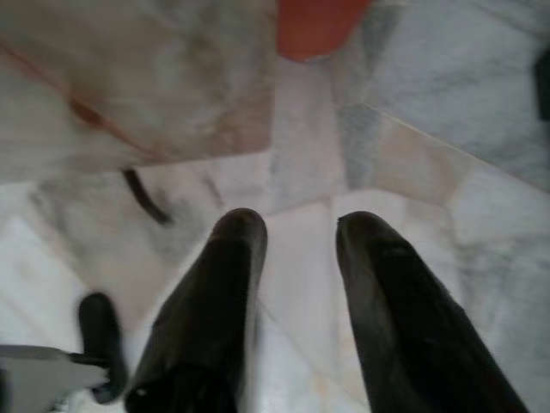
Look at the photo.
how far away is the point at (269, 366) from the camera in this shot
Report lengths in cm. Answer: 63.2 centimeters
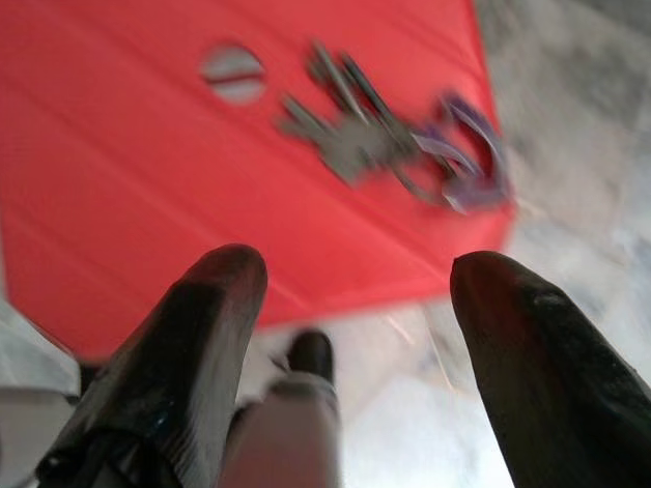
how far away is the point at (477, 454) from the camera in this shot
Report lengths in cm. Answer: 62.7 centimeters
